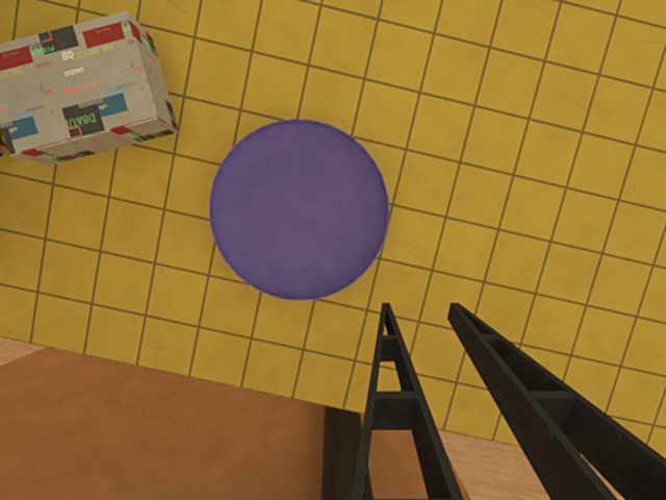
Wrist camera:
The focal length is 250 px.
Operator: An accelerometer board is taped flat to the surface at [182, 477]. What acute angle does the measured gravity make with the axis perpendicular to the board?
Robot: 90°
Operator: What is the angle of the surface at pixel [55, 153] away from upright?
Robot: 0°
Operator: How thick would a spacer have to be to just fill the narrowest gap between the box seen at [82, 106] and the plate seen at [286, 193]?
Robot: 0.048 m
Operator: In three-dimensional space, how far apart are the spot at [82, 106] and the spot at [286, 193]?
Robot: 0.154 m
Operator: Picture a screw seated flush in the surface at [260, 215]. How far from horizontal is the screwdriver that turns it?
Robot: 90°
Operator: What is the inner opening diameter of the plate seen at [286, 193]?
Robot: 0.141 m
